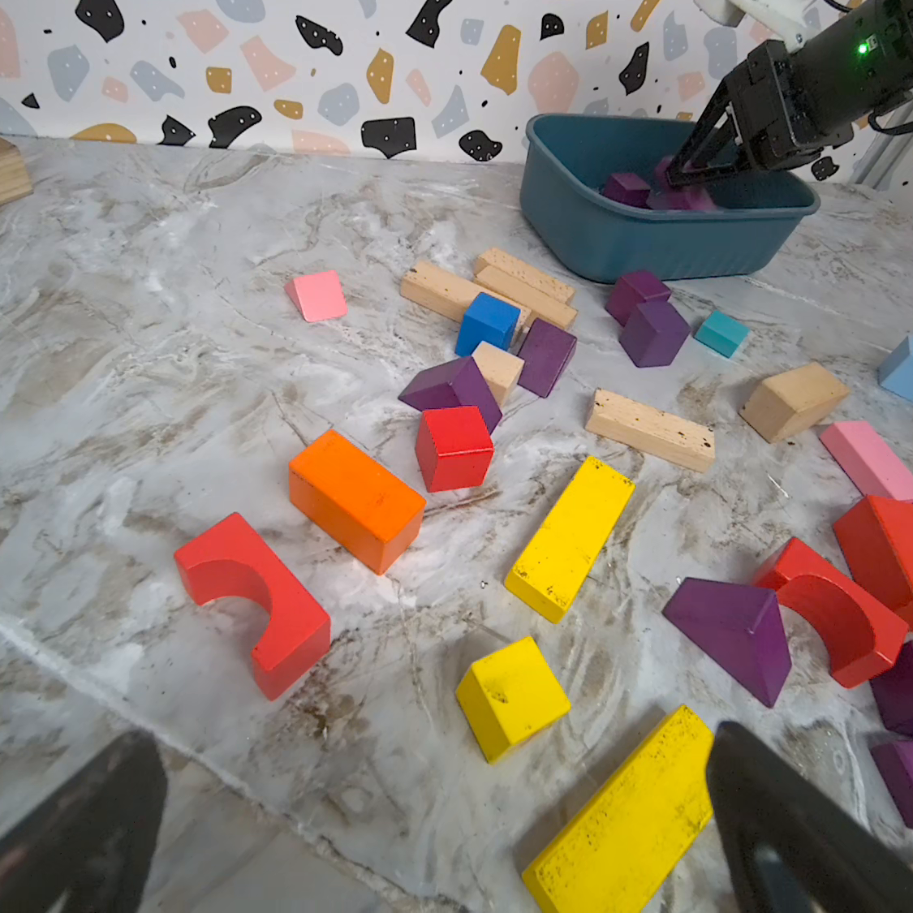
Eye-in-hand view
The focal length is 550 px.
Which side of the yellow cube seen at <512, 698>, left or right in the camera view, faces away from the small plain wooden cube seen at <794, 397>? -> Left.
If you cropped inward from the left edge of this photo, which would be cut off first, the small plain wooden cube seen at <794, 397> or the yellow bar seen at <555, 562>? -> The yellow bar.
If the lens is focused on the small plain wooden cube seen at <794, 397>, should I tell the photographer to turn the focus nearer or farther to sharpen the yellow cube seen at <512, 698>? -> Nearer.
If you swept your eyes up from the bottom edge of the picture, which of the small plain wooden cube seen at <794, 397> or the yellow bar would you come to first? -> The yellow bar.
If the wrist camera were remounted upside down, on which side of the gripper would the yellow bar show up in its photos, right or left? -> Left.
